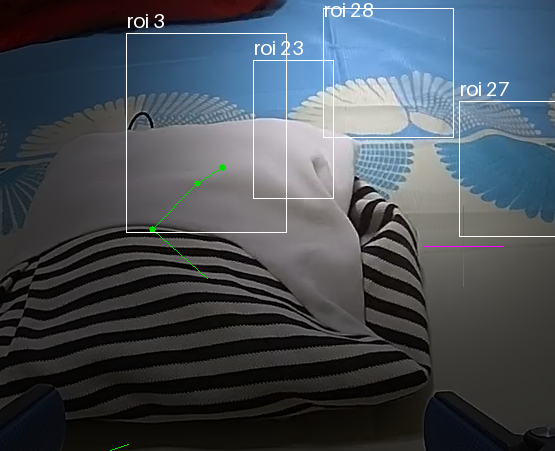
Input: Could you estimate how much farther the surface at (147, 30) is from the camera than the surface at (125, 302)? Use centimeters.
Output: 65.2 cm
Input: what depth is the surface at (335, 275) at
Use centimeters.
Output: 37.2 cm
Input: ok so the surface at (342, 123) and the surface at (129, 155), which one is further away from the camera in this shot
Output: the surface at (342, 123)
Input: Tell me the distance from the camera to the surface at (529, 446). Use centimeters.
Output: 9.1 cm
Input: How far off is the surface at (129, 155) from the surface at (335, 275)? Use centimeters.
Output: 18.1 cm
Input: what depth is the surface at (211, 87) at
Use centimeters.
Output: 75.6 cm
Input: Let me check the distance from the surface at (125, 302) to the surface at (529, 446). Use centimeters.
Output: 27.3 cm
